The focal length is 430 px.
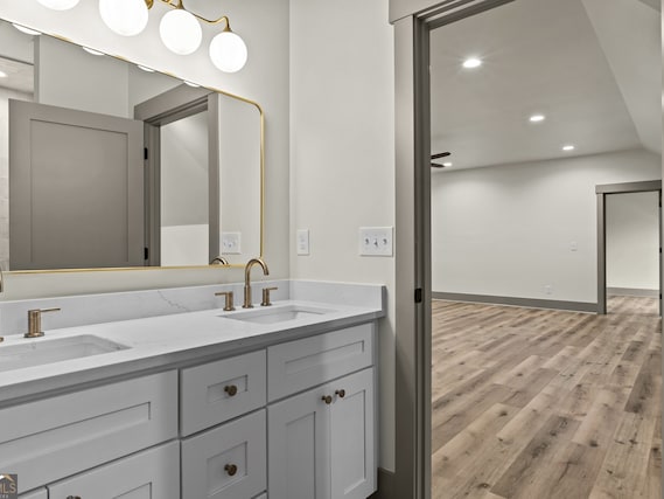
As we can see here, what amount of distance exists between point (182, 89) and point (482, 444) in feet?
7.54

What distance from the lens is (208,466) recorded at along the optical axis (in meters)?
1.12

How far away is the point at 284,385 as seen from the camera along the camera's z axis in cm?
134

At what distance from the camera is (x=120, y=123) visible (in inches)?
60.7

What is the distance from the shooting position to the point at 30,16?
4.32ft

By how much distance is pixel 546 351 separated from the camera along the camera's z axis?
4.45 m

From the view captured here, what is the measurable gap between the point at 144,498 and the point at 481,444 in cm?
190

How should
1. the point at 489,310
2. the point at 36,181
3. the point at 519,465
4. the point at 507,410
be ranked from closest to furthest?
the point at 36,181 < the point at 519,465 < the point at 507,410 < the point at 489,310

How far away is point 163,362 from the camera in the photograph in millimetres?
1018

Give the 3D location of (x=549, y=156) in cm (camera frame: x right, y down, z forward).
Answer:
(349, -151, 706)

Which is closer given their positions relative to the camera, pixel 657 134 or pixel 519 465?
pixel 519 465

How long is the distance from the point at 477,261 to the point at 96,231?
7.50m

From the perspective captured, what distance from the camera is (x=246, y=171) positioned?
1990 mm

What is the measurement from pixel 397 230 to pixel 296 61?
1031mm

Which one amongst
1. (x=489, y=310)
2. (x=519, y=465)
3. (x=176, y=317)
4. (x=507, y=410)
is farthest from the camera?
(x=489, y=310)

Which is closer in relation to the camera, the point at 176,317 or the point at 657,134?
the point at 176,317

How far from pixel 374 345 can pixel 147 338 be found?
90cm

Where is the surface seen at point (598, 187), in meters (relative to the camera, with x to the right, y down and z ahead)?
(4.13, -0.96, 6.83)

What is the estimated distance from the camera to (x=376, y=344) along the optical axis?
1774mm

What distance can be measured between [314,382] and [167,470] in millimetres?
551

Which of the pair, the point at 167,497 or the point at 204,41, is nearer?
the point at 167,497

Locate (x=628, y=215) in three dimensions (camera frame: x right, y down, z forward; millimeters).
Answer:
(6397, -732, 9528)

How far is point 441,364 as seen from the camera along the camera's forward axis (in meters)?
3.92
